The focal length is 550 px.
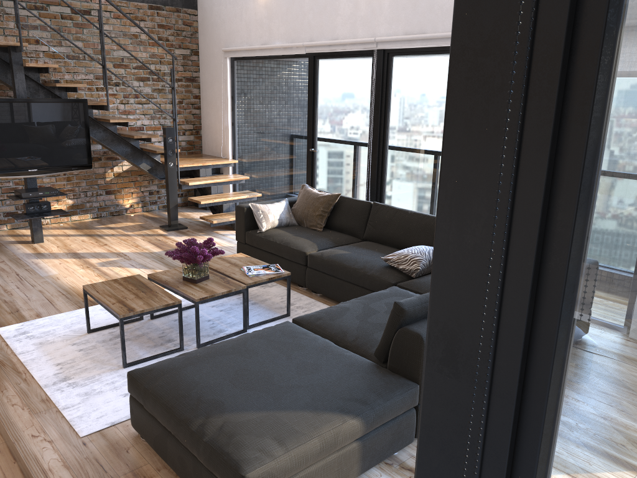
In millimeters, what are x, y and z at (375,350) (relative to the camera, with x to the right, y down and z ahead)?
(299, 539, 2898)

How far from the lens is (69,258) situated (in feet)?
17.9

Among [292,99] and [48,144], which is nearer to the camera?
[48,144]

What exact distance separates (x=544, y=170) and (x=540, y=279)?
124mm

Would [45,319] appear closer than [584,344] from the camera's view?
No

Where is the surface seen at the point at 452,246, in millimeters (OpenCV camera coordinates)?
(165, -2, 677)

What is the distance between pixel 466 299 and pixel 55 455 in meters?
2.52

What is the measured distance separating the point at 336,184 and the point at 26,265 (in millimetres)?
3217

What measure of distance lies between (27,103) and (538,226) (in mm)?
5937

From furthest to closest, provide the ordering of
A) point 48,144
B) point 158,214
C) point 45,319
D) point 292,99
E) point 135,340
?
point 158,214 > point 292,99 > point 48,144 > point 45,319 > point 135,340

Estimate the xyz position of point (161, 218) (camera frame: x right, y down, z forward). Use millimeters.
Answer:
(-2050, -375, 7200)

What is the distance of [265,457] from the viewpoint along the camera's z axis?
205 cm

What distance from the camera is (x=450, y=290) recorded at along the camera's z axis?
2.27 feet

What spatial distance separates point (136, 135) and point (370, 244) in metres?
3.24

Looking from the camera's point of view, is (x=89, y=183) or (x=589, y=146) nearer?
(x=589, y=146)

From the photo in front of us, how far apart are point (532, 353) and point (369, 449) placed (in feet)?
6.34

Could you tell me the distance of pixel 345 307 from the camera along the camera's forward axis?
3.41 m

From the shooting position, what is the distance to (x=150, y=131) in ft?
24.2

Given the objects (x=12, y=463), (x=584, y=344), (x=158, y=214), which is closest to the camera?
(x=584, y=344)

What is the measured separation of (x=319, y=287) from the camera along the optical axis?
4562 mm

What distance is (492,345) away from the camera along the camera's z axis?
66 cm

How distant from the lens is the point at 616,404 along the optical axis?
1.97 feet

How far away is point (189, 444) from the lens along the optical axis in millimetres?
2218
